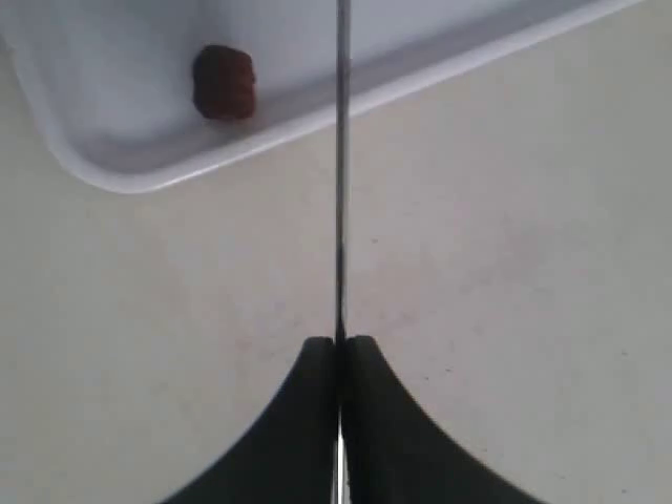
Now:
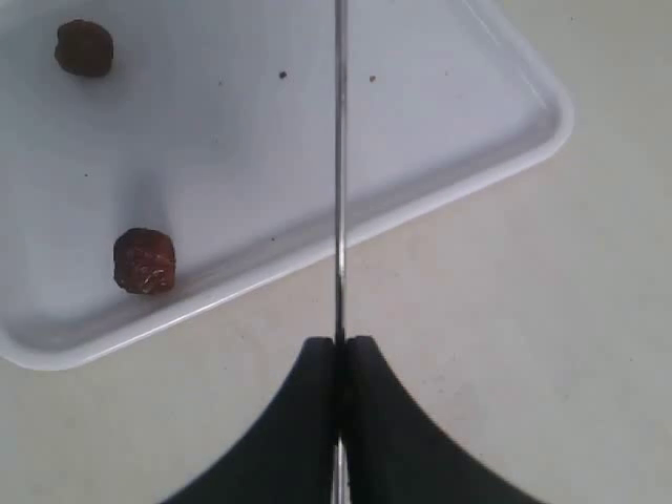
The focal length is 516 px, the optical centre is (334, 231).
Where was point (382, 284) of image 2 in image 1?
[459, 122]
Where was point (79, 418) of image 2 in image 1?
[164, 238]
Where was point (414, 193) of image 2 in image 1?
[500, 23]
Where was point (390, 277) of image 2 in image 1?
[466, 116]
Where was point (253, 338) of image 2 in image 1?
[329, 171]
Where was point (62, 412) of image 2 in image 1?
[146, 232]
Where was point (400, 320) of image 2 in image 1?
[474, 161]
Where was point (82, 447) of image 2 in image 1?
[170, 265]
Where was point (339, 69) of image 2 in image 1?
out of view
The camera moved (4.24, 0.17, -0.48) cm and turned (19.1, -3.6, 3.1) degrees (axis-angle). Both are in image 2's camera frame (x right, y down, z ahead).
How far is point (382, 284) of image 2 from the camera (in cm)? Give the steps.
Match in image 1: (459, 122)
Lens distortion: small
With the camera's turn undone = (459, 122) rotated by (-19.1, 3.6, -3.1) degrees = (490, 288)
Shift in x = 490 - 382 = 108 px
Pixels from centre = 490 - 334 = 156 px
Depth = (focal length × move right - pixels from centre × move ahead) / shift = (516 × 4.24 - 156 × (-0.48)) / 108 = (2187.84 - (-74.88)) / 108 = 2262.72 / 108 = 21.0 cm
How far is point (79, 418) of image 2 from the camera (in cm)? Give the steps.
Match in image 1: (164, 238)
Lens distortion: small
With the camera's turn undone = (164, 238) rotated by (-19.1, 3.6, -3.1) degrees = (195, 425)
Shift in x = 195 - 79 = 116 px
Pixels from centre = 195 - 334 = -139 px
Depth = (focal length × move right - pixels from centre × move ahead) / shift = (516 × 4.24 - (-139) × (-0.48)) / 116 = (2187.84 - 66.72) / 116 = 2121.12 / 116 = 18.3 cm
